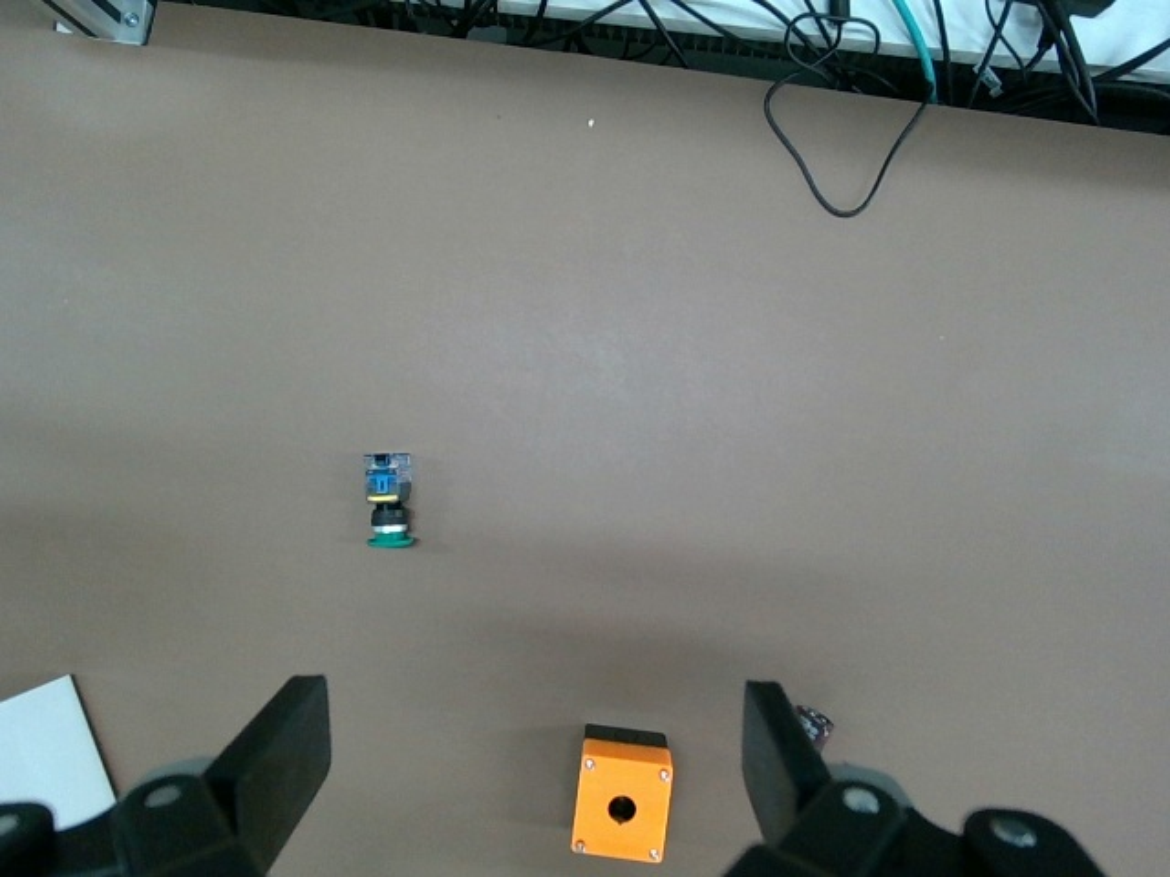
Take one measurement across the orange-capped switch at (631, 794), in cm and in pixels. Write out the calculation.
Actual size ≈ 7.2 cm
Endpoints: (579, 788), (670, 799)
Size in pixels = √((670 − 579)² + (799 − 788)²) = 92 px
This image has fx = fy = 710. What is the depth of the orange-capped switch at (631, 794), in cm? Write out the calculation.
Distance from the camera = focal length × actual size / size in pixels = 710 × 7.2 / 92 = 55.6 cm
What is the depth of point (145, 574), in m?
0.623
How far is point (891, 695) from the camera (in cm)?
60.7
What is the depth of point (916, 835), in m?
0.102
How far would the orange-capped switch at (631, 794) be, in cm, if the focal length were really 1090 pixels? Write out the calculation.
Distance from the camera = focal length × actual size / size in pixels = 1090 × 7.2 / 92 = 85.3 cm
